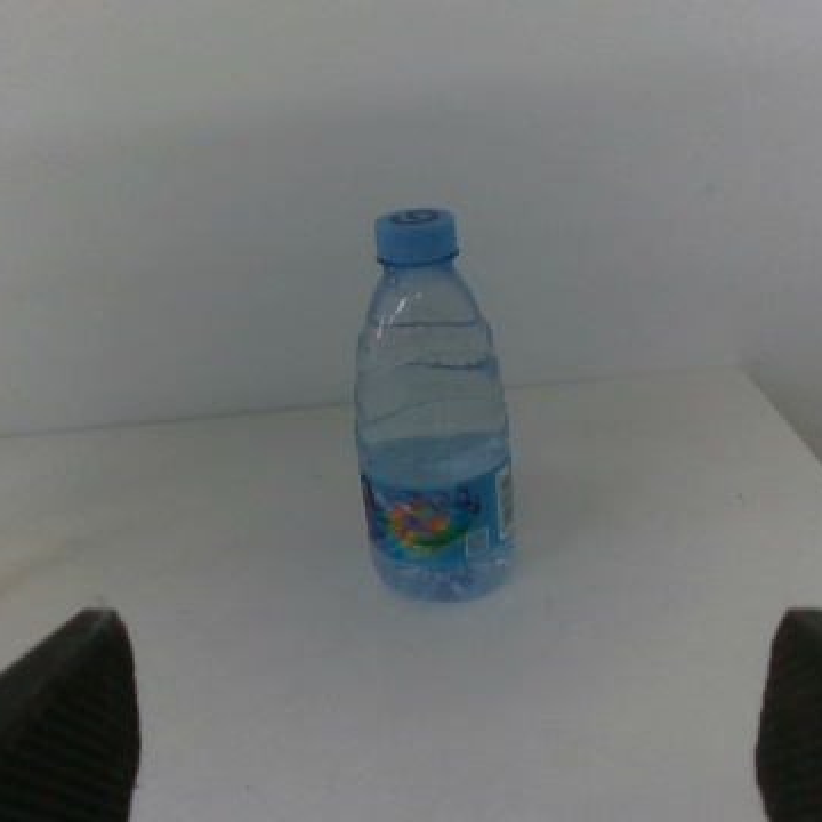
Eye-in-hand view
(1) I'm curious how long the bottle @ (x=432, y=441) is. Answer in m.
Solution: About 0.16 m, I think.
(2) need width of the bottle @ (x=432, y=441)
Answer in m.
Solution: It's about 0.06 m across.
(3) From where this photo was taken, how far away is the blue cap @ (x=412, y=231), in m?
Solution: Approximately 0.39 m.
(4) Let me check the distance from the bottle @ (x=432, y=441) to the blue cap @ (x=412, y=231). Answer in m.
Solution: roughly 0.08 m
